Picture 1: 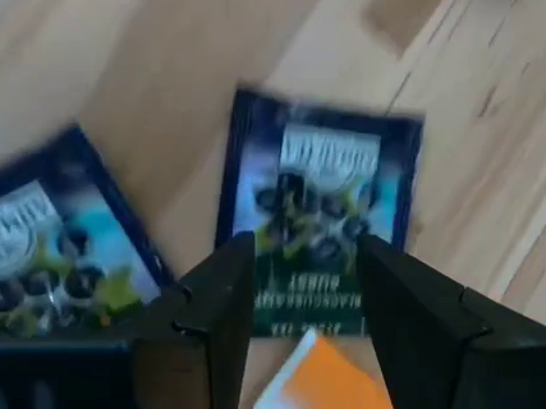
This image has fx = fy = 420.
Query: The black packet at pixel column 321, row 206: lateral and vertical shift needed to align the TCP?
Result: 0.4 cm to the right, 0.4 cm up.
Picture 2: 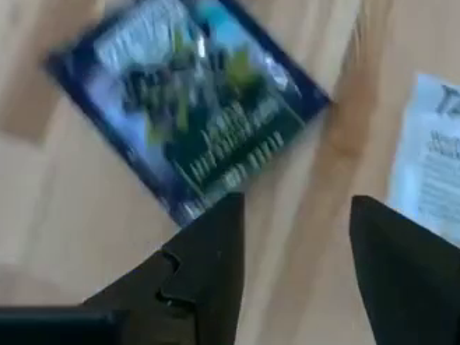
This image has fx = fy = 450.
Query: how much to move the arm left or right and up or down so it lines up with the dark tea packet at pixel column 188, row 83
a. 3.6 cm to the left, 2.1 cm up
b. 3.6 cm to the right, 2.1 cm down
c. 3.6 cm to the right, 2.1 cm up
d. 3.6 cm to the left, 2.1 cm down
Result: a. 3.6 cm to the left, 2.1 cm up
